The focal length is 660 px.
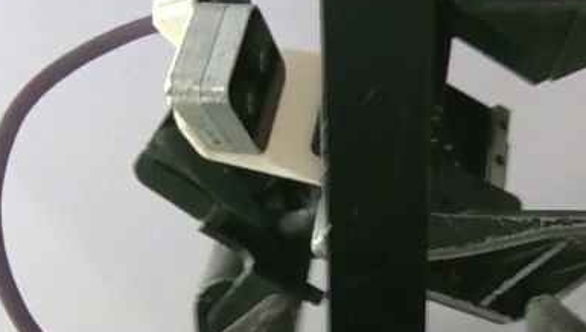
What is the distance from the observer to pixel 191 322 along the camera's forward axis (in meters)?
0.82

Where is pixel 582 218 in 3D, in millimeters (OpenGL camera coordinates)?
(99, -17, -214)

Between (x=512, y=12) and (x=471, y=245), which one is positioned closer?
(x=471, y=245)

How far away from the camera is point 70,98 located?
733 millimetres

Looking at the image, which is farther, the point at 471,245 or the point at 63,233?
the point at 63,233

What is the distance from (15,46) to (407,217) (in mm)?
687

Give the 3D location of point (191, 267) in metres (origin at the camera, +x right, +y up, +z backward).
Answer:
(-0.115, -0.118, -0.790)

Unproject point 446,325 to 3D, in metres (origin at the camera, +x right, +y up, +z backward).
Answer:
(0.189, -0.196, -0.786)

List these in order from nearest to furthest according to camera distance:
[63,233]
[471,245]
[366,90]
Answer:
1. [366,90]
2. [471,245]
3. [63,233]

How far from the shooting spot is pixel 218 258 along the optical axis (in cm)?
37.9

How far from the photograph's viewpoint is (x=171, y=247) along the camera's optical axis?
0.79 metres

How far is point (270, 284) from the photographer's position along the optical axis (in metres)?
0.35

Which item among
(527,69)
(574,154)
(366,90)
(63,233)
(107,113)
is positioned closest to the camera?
(366,90)

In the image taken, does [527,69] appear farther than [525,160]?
No

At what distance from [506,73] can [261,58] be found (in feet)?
1.51

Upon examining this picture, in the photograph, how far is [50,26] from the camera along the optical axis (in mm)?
719

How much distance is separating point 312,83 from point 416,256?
170 millimetres

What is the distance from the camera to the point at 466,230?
0.750ft

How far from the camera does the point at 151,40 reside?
2.287 feet

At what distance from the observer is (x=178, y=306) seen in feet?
2.68

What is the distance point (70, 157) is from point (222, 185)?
0.46 metres

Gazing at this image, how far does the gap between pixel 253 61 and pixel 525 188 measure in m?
0.52

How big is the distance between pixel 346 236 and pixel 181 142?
222 mm
